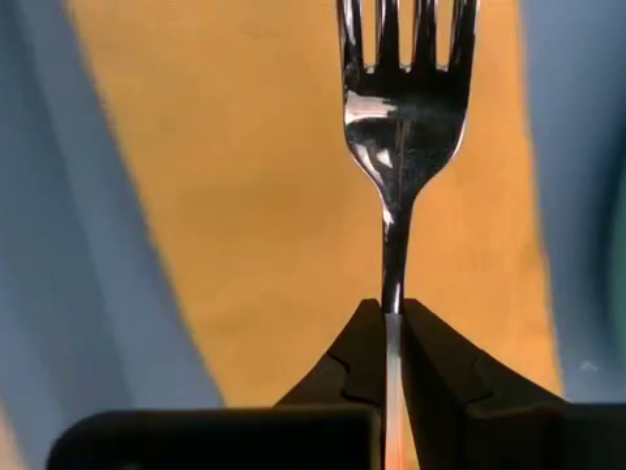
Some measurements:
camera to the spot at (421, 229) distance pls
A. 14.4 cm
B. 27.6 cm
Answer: A
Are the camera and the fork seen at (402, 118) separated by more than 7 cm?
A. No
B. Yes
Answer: B
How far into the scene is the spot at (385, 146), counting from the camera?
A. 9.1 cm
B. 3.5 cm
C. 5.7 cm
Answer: A
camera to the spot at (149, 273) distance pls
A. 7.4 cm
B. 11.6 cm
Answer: B
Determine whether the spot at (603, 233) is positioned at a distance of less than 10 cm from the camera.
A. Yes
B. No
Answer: B
